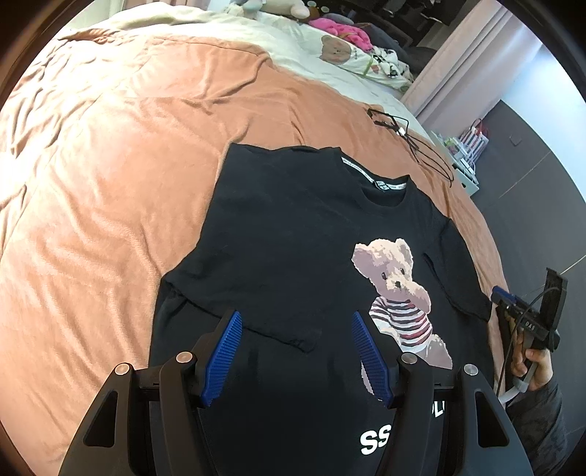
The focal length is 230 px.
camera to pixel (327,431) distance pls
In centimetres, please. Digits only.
15.3

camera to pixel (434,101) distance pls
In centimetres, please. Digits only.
95.0

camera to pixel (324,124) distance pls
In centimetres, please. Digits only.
39.3

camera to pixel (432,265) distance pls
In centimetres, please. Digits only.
33.7

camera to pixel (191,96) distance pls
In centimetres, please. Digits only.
29.4

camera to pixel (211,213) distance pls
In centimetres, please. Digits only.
21.5

